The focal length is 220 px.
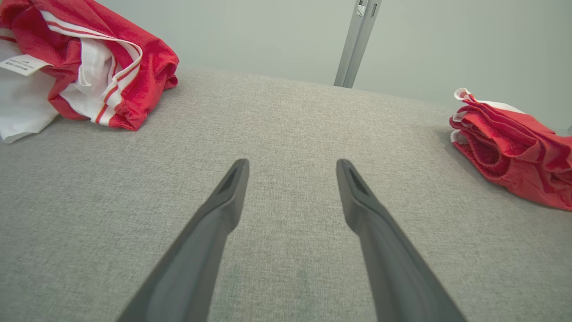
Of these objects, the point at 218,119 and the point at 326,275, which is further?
the point at 218,119

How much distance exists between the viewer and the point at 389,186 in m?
0.221

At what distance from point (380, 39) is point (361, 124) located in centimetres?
52.2

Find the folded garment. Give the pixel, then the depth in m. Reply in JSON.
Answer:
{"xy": [514, 148], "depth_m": 0.220}

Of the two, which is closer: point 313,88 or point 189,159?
point 189,159

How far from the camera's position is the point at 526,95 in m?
0.760

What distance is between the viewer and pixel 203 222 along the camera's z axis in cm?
7.0

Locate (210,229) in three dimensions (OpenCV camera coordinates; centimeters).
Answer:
(-2.4, 2.4, 7.0)

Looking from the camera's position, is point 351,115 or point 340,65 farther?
point 340,65

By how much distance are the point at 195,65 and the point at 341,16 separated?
481mm

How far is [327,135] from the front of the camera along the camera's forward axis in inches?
10.78

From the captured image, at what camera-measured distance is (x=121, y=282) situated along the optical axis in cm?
13.7

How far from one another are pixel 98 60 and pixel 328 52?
617 millimetres

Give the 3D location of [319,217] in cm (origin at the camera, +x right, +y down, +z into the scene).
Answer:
(2.9, 5.5, 18.7)

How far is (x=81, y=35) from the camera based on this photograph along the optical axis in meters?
0.206

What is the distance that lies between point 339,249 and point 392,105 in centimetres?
30.8

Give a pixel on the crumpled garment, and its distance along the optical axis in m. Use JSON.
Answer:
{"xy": [134, 67], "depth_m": 0.244}

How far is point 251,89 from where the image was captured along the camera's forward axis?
1.165 ft

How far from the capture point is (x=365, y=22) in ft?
2.110
